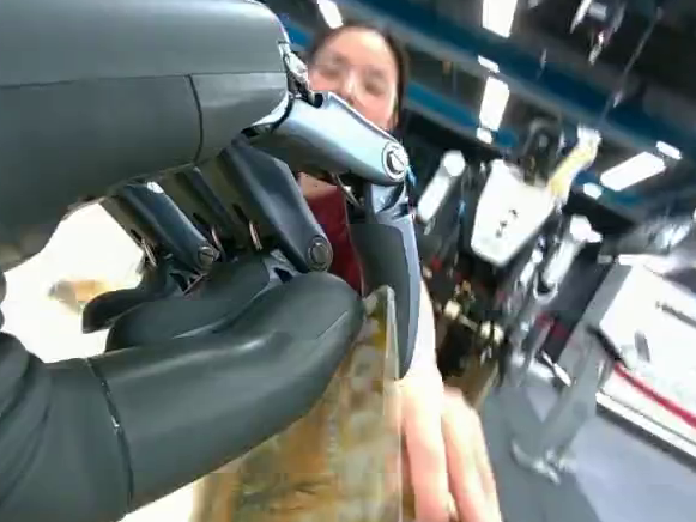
How far is the spot at [477, 307] to the spot at [524, 210] in metres? -> It's about 0.4 meters.
How long would a straight line from the spot at [503, 220] to the spot at [545, 151] be in metres? -> It's about 0.3 meters.
How far away does the spot at [508, 228] sit from the point where this was shot in metres? -> The camera is 1.8 meters from the spot at [508, 228].
Checking: how far is the spot at [508, 228] from the spot at [458, 311] in metres? -> It comes to 0.4 meters.
